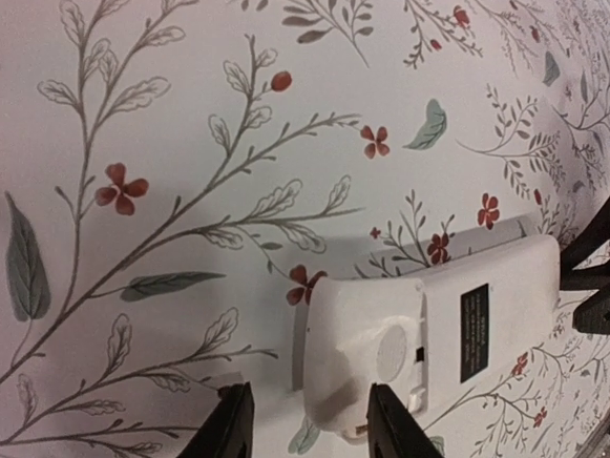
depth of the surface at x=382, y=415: 0.077 meters.
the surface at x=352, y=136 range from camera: 0.116 meters.
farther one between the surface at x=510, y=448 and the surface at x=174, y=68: The surface at x=510, y=448.
